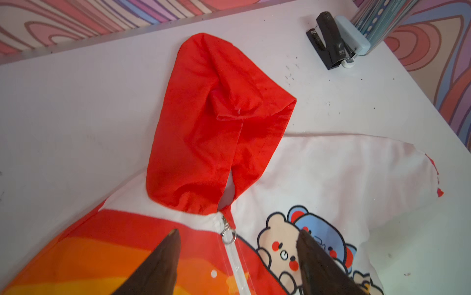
Prompt: Determine whether the red hood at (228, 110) is positioned to the right of the gripper in the frame. Yes or no?
Response: No.

Prompt: how much up/down does the arm need to go, in the gripper frame, to face the red hood straight on
In centimetres, please. Round it.
Response: Up by 2 cm.

Prompt: Give the along-axis distance from the fingertip plane to the red hood. In centimetres, please. Round it.
Response: 18 cm.

